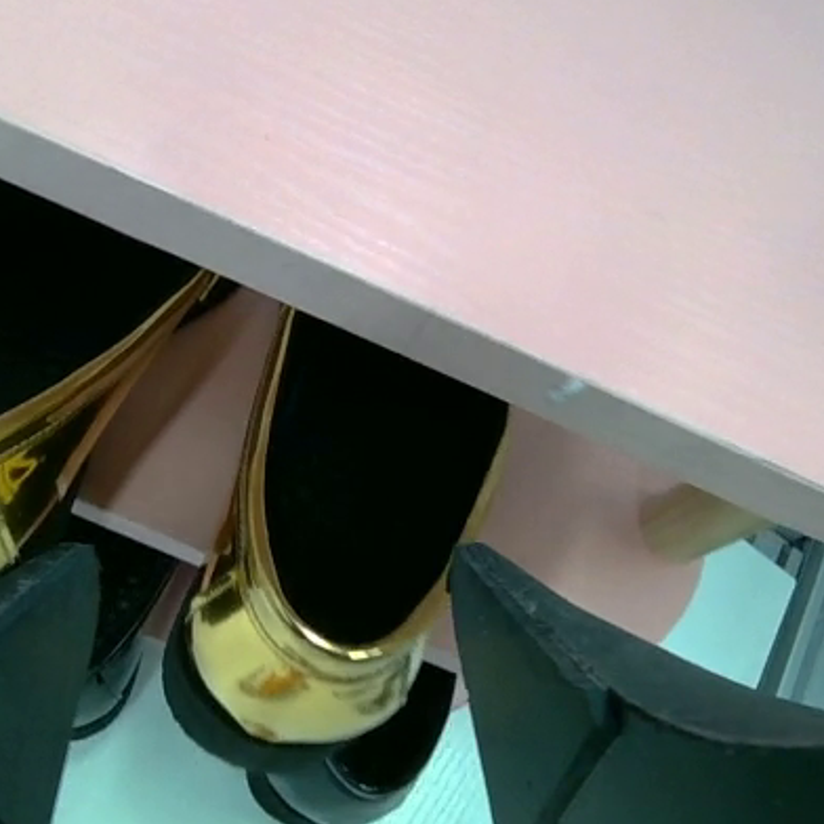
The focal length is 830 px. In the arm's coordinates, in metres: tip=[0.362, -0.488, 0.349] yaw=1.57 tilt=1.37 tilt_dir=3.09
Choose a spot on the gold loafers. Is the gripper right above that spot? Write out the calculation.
Gold loafers: pixel (293, 665)
Going straight down, the gripper lands at: (194, 680)
Gap right in the picture: about 0.021 m
Gap up in the picture: about -0.003 m
Picture right, in the arm's axes = (cos(yaw), sin(yaw)) = (cos(1.57), sin(1.57)) = (0.001, 1.000)
Picture up, in the arm's axes = (-sin(yaw), cos(yaw)) = (-1.000, 0.001)
Move = gap right * picture right + gap up * picture up = 0.021 * (0.001, 1.000) + (-0.003) * (-1.000, 0.001) = (0.003, 0.021) m
Target = tip + move = (0.362, -0.488) + (0.003, 0.021) = (0.365, -0.467) m
Distance to move = sqrt(0.003^2 + 0.021^2) = 0.021 m
Lined up (within 0.02 m)? 0.021 >= 0.02, so no
